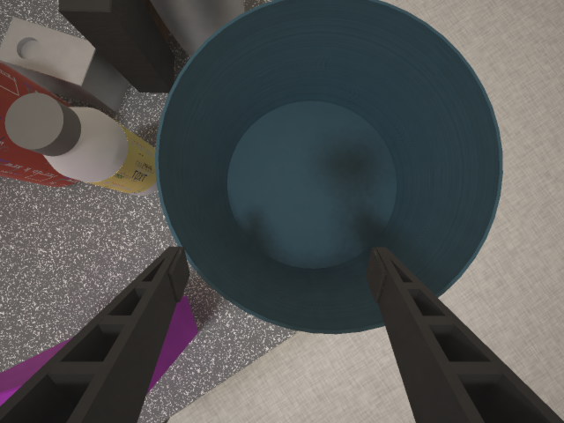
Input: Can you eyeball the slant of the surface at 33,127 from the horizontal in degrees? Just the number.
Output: 0
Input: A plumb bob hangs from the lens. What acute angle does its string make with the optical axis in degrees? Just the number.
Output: 5
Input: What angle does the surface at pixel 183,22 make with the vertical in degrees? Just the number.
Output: 2
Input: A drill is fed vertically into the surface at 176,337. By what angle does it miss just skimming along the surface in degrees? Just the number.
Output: 0
